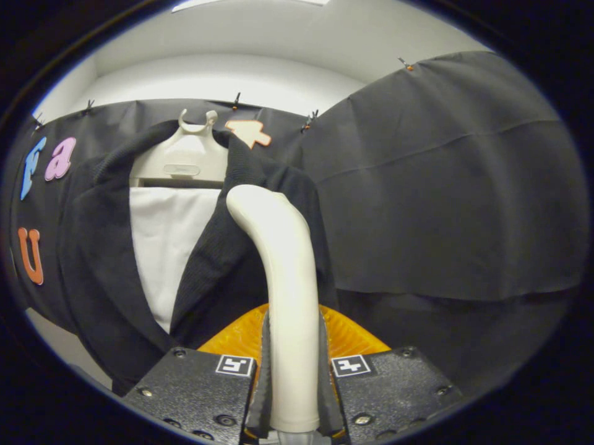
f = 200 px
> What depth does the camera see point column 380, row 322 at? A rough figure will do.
42 cm
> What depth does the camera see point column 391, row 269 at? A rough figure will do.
43 cm
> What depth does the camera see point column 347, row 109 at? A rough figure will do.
59 cm
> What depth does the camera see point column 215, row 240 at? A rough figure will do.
20 cm
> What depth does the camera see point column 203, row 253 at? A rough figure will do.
19 cm
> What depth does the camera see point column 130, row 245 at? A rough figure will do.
16 cm
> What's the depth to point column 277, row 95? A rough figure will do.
85 cm
